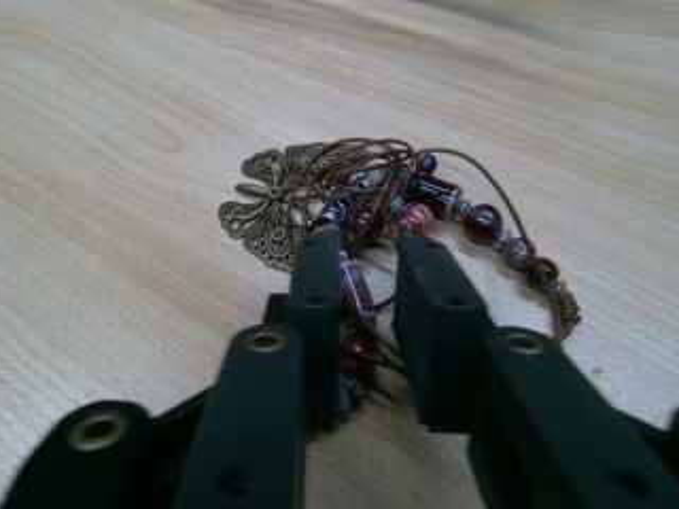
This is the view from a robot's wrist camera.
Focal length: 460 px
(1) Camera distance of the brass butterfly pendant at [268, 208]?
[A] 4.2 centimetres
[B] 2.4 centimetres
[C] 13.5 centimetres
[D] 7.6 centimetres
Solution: C
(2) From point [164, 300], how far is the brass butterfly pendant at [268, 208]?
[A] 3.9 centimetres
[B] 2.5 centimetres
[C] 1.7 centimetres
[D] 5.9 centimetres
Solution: A
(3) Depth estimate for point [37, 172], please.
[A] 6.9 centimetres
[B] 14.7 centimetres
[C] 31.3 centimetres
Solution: B
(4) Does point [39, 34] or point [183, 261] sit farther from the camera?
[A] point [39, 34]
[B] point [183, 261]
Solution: A
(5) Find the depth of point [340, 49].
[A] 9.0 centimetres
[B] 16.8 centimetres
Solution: B
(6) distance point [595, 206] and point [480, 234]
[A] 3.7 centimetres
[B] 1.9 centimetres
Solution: A
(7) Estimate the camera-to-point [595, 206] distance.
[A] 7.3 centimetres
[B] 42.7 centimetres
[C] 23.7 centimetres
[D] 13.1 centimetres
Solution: D
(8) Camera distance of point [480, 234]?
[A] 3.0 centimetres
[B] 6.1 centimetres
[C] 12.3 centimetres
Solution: C
